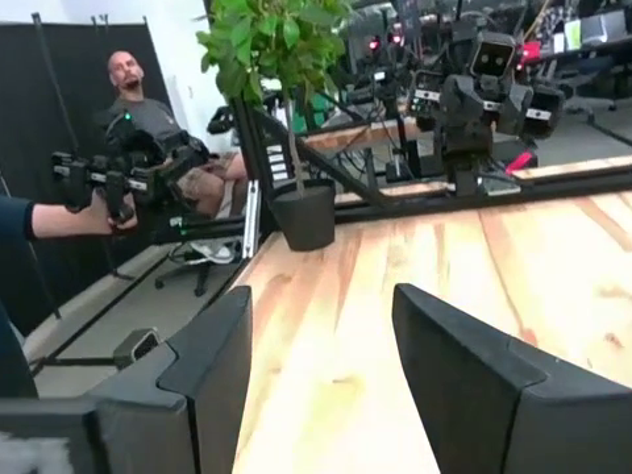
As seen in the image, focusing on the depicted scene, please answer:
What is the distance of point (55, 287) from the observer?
2471 mm

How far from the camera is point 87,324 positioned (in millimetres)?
2356

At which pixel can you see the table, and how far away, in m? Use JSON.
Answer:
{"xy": [325, 356], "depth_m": 0.450}

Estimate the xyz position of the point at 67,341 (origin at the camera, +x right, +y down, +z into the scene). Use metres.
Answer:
(-1.334, 0.563, 2.210)

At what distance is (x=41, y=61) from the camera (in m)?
2.455

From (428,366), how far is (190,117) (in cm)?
388.9

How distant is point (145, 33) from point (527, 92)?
11.777 ft

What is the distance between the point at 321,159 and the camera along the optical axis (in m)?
0.770

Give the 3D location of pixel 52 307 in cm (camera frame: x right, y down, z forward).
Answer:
(-157.0, 41.9, 243.8)

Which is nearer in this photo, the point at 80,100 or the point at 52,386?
the point at 52,386

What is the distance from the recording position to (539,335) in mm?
419

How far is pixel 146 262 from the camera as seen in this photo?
10.165 feet

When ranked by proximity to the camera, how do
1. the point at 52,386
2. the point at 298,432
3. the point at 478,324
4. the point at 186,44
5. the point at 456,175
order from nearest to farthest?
the point at 478,324
the point at 298,432
the point at 456,175
the point at 52,386
the point at 186,44

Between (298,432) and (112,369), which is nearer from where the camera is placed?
(298,432)

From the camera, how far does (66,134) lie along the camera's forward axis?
2600 mm

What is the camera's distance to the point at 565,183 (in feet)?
2.379

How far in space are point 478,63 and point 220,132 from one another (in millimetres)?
1319

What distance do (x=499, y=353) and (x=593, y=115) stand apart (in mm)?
5091
